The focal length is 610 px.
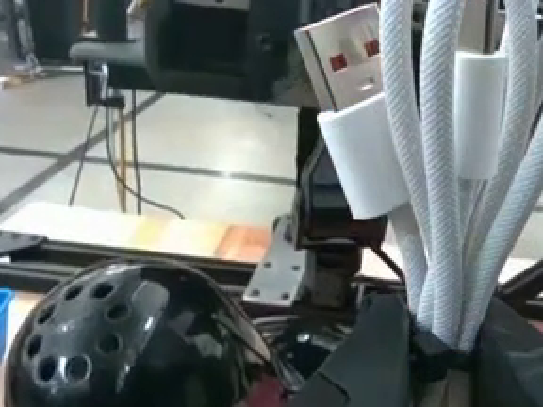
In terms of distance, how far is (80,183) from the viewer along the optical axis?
9.181 feet

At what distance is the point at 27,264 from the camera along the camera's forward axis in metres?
0.676

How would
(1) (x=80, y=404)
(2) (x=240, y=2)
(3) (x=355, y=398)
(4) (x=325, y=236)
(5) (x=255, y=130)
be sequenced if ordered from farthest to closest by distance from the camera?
(5) (x=255, y=130), (4) (x=325, y=236), (2) (x=240, y=2), (1) (x=80, y=404), (3) (x=355, y=398)

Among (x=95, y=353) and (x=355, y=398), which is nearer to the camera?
(x=355, y=398)

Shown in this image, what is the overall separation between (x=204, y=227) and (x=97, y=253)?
135mm

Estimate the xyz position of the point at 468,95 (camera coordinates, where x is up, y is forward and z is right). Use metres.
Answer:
(0.016, 0.084, 0.028)

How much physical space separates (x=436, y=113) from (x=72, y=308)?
9.3 centimetres

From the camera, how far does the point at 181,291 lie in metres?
0.150

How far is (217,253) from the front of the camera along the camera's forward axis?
721 millimetres

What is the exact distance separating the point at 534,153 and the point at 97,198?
8.841ft

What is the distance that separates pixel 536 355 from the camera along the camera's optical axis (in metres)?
0.075

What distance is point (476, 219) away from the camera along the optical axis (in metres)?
0.087

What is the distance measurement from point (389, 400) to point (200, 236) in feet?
2.282

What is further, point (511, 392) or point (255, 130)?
point (255, 130)

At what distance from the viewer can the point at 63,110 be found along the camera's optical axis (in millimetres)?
3579

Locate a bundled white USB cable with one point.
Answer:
[462,97]

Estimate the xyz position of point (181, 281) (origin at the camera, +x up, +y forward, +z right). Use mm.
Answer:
(-19, 154, -21)

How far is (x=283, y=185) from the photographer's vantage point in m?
2.813
